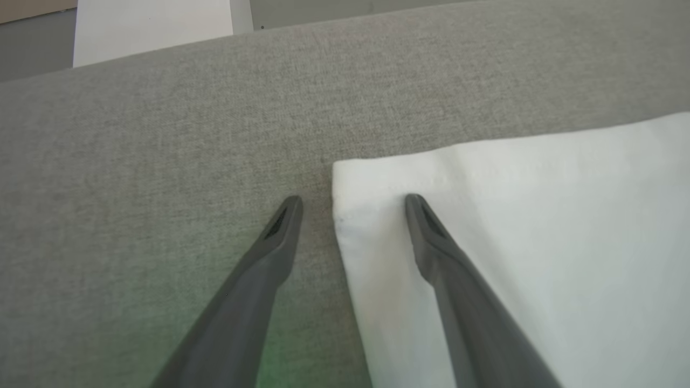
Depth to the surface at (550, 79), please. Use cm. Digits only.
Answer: 13.4
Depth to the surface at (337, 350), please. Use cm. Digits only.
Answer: 10.3
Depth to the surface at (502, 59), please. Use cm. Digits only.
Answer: 13.7
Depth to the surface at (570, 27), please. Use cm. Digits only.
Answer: 14.2
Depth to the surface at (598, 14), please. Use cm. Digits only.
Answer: 14.5
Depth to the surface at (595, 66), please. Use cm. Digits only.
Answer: 13.6
